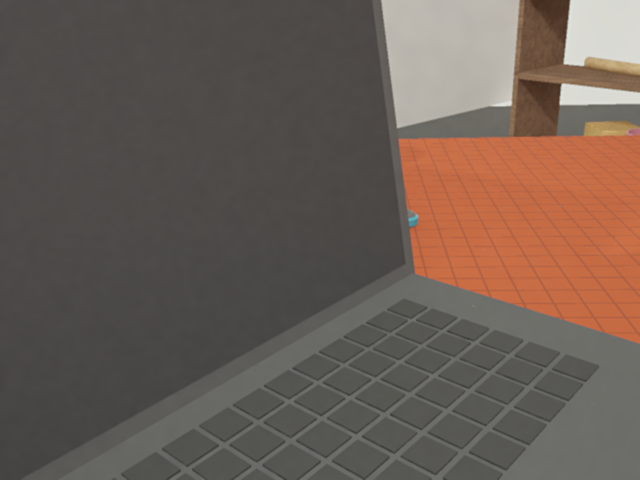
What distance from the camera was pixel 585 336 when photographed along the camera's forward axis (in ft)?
1.14

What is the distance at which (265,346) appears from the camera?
33.6 cm

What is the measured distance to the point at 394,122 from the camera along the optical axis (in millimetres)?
400

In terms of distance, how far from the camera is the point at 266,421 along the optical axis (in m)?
0.29

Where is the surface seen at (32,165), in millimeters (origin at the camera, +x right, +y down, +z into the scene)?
(-102, -27, 245)

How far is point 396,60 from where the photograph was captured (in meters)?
4.03

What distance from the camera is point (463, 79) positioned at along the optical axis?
447.7cm

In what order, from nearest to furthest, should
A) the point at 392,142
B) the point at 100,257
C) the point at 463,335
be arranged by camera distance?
the point at 100,257 → the point at 463,335 → the point at 392,142

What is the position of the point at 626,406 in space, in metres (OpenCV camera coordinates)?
(0.131, 0.071, 0.294)

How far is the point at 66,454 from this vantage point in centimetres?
26.2

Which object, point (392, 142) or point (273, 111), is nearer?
point (273, 111)

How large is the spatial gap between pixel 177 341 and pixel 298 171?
0.10m

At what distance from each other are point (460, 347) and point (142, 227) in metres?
0.17

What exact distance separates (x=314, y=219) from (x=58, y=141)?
0.14 m

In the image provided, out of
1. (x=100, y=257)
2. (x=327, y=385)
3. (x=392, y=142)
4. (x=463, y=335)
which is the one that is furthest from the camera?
(x=392, y=142)

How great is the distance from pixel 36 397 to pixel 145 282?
0.197 feet

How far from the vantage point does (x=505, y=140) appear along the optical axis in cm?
77.4

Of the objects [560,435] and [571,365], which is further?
[571,365]

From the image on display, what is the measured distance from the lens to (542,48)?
1.55 m

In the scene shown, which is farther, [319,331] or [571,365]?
[319,331]

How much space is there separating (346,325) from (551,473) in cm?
13.7

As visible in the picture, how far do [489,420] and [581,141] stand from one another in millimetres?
555

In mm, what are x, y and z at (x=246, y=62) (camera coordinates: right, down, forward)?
(-34, -81, 314)
